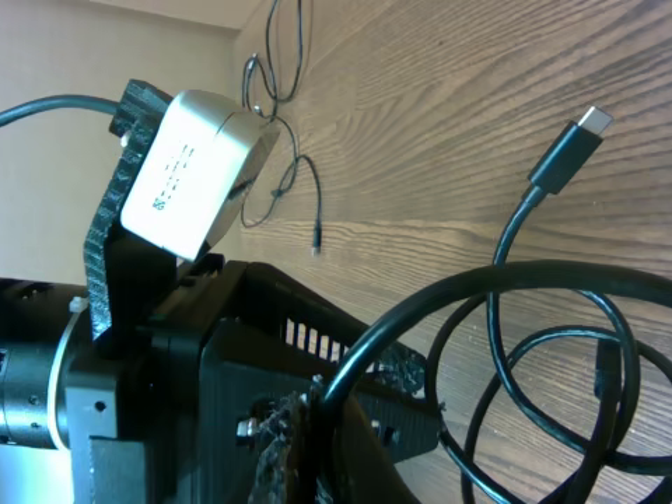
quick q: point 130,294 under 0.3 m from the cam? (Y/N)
Y
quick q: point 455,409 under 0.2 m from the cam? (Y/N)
N
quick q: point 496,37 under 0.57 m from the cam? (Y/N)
Y
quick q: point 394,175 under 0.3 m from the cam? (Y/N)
N
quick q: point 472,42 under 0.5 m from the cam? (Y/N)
Y
